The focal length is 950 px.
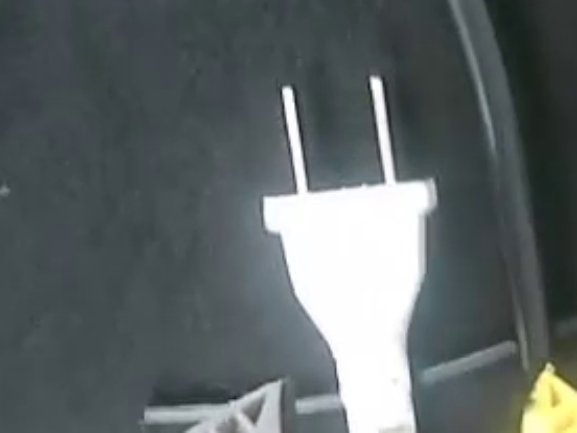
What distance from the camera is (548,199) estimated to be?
0.134 m

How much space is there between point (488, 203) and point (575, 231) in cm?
1.3

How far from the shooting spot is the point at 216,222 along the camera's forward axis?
0.143 m

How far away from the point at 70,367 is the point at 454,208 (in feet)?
0.211

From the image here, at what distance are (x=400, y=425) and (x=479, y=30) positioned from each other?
57mm

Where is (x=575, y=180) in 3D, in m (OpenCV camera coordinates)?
(0.041, -0.005, 0.133)

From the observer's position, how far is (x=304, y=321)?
14.2 cm

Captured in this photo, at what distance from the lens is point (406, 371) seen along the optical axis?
0.136 meters

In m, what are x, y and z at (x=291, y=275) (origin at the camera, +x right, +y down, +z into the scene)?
(0.000, 0.008, 0.136)

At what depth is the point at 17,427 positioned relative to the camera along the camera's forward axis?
0.503 ft

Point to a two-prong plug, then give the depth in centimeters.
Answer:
[348, 239], 13.2 centimeters

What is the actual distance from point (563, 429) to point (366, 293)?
3.4 cm

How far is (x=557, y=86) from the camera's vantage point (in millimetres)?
132

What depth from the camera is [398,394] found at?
5.28 inches

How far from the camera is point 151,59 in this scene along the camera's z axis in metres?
0.142
